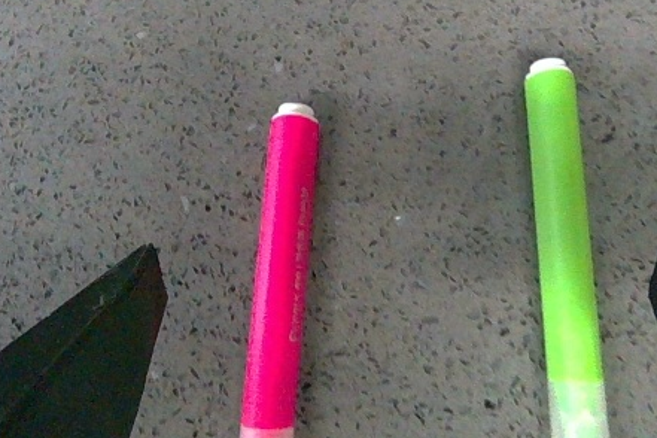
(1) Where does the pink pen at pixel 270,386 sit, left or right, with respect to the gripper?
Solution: left
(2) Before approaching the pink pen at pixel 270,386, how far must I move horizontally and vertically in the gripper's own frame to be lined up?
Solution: left: 0.029 m, then down: 0.070 m
